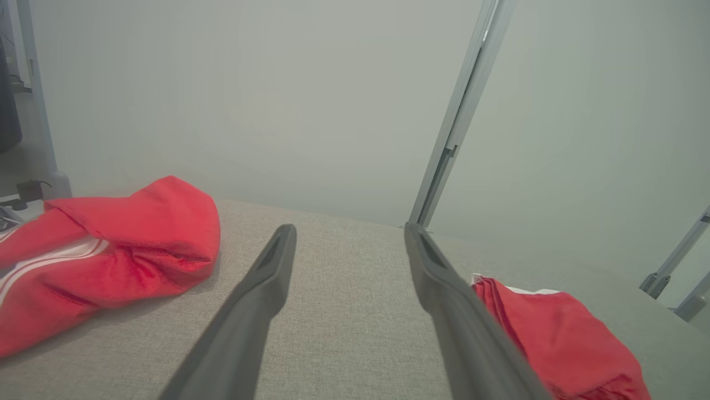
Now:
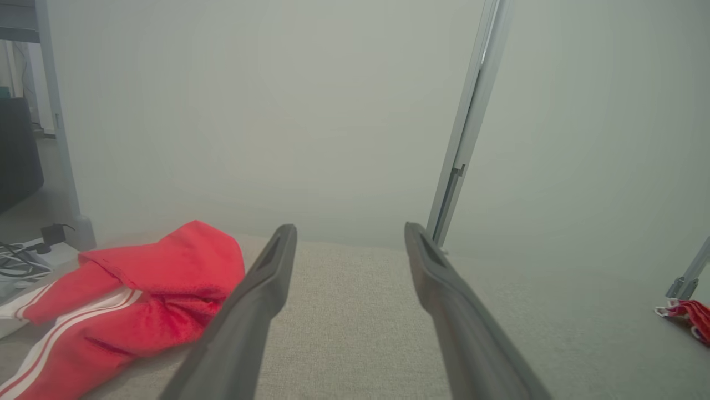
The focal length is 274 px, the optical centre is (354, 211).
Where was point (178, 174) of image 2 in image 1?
[160, 133]
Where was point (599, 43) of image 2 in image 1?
[604, 31]
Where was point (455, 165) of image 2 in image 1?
[447, 146]
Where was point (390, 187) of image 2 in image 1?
[380, 163]
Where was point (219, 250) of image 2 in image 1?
[194, 207]
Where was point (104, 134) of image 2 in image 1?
[82, 86]
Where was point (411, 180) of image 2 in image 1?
[402, 158]
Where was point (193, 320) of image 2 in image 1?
[161, 275]
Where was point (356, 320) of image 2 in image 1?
[332, 287]
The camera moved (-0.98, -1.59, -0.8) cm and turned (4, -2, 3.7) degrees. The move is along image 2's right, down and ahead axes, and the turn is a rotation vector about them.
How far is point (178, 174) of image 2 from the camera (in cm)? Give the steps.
Same point in image 1: (160, 133)
Lens distortion: small
Corrected for the turn = (160, 133) rotated by (-4, 2, -3.7) degrees = (173, 167)
Disparity in y = 167 − 174 = -7 px, too small to triangulate
Depth by eye ≈ 68.2 cm
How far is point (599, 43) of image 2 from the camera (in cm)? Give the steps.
Same point in image 1: (604, 31)
Lens distortion: too large to triangulate
Depth by eye ≈ 64.4 cm
